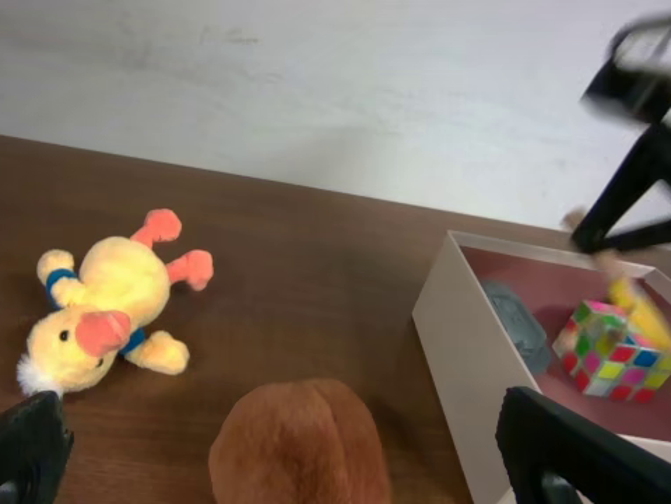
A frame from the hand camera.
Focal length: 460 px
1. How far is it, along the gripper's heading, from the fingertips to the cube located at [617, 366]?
Around 205 mm forward.
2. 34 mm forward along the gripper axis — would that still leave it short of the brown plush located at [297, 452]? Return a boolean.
true
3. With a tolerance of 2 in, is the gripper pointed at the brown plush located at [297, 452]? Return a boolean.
false
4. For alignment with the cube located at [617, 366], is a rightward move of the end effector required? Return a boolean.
true
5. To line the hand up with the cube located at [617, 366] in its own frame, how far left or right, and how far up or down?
The gripper should go 256 mm right and 160 mm down.
